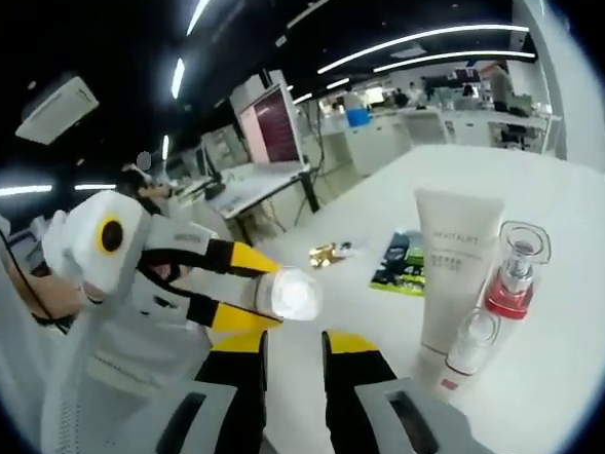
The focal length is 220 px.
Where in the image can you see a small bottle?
[468,349]

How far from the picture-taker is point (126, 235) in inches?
4.86

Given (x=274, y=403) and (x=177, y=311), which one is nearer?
(x=177, y=311)

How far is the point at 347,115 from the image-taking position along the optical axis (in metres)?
2.777

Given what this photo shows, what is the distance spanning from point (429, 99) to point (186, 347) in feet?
18.970

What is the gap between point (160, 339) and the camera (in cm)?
25.0

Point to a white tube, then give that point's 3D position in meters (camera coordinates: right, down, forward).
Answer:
[453,270], at (0.101, 0.028, 0.119)

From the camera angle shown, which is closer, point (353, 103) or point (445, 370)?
point (445, 370)

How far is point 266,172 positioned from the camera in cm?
71.2

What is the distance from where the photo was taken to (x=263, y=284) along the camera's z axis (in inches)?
6.10

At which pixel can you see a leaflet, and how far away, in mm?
(403, 263), 328 mm

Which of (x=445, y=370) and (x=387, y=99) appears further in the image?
(x=387, y=99)

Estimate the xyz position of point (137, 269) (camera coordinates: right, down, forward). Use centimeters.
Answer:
(-13.8, 3.4, 14.2)

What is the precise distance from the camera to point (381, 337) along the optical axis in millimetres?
232

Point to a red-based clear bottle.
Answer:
(514,270)

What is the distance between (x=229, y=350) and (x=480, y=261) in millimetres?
148

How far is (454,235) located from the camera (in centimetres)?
11.1

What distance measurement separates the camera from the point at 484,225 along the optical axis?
93 mm

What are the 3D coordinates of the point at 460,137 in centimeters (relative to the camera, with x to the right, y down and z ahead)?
(158.1, -91.3, 161.9)

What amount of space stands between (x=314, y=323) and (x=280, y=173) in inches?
17.56

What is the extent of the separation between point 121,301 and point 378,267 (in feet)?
1.155
